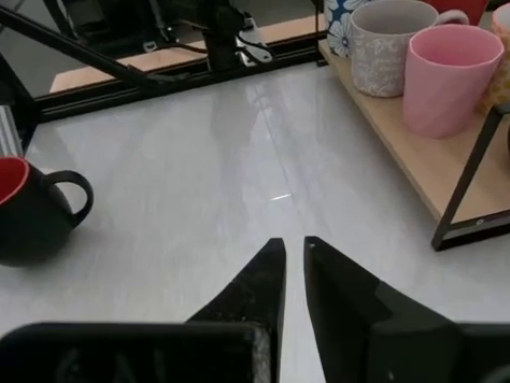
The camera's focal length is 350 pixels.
To reach the red-lined mug at column 9, row 214, which way would the wooden rack board at column 431, row 158 need to slide across the image, right or left?
[A] right [B] left
Answer:
[B]
Looking through the camera, how would the pink mug at column 455, row 51 have to move, left/right, up/down and forward/back, to end up at the black handle at column 66, row 176?
[A] right: 43 centimetres, then up: 14 centimetres, then forward: 0 centimetres [B] left: 43 centimetres, then down: 14 centimetres, then forward: 0 centimetres [C] left: 43 centimetres, then up: 14 centimetres, then forward: 0 centimetres [D] right: 43 centimetres, then down: 14 centimetres, then forward: 0 centimetres
Answer:
[B]
The pink mug at column 455, row 51 won't move. To reach it, does the red-lined mug at column 9, row 214 go up or down in the image?
[A] up [B] down
Answer:
[A]
